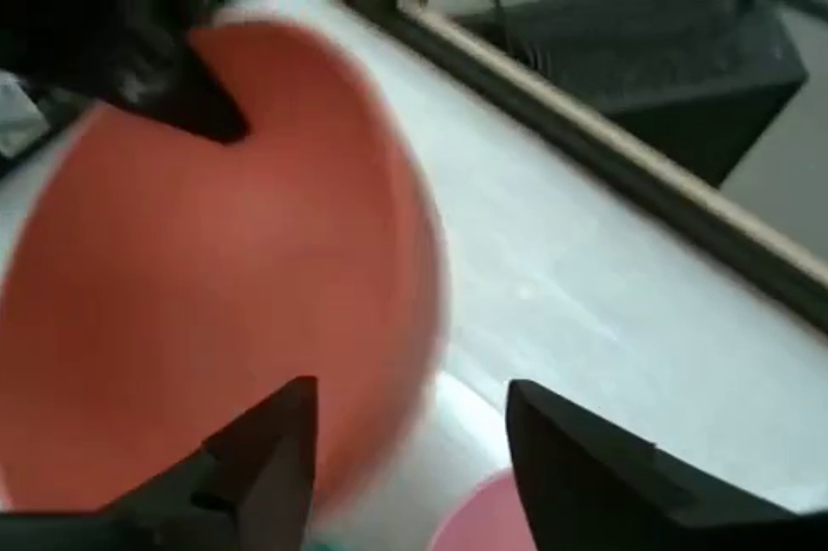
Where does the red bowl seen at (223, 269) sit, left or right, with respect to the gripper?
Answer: left
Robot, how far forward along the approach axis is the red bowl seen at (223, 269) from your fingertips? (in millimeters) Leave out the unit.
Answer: 133
